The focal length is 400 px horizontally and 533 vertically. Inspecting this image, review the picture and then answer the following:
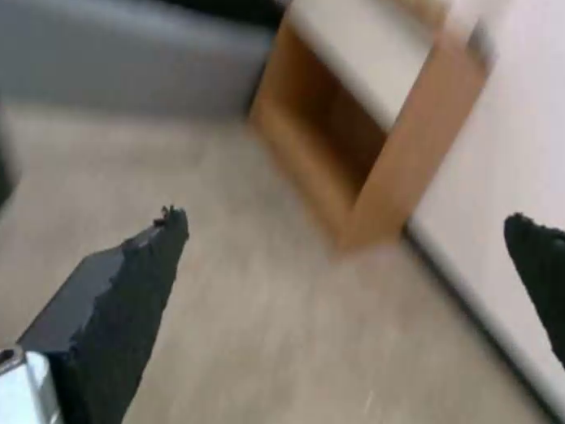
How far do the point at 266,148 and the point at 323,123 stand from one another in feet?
0.779

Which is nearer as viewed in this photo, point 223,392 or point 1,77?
point 223,392

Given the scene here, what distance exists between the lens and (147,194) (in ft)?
2.411

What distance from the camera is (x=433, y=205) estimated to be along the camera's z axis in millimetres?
1084

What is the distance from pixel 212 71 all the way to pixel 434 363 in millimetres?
704

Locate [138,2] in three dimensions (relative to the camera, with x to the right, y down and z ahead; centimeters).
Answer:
(-27.3, -30.2, 79.0)

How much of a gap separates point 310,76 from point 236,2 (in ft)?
0.957

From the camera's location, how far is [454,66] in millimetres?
812

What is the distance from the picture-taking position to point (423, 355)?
80.5 centimetres

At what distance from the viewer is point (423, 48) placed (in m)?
0.744

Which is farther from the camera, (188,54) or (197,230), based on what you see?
(188,54)

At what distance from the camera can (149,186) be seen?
2.467 feet

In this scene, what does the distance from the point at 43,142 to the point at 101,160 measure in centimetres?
8.8

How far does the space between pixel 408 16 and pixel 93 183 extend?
2.035ft

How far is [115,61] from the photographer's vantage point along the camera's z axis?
2.656 ft

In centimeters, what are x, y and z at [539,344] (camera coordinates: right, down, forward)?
(63.3, 24.6, 91.1)

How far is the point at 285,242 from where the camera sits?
831 mm

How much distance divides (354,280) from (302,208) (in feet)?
0.602

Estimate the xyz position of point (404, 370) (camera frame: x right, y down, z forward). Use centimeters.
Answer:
(24.0, 23.5, 75.2)

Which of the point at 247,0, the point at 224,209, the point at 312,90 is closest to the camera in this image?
the point at 224,209

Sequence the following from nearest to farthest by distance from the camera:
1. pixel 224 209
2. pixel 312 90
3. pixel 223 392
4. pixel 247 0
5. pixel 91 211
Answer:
1. pixel 223 392
2. pixel 91 211
3. pixel 224 209
4. pixel 247 0
5. pixel 312 90

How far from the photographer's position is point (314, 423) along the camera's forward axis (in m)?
0.595

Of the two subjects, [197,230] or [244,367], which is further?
[197,230]
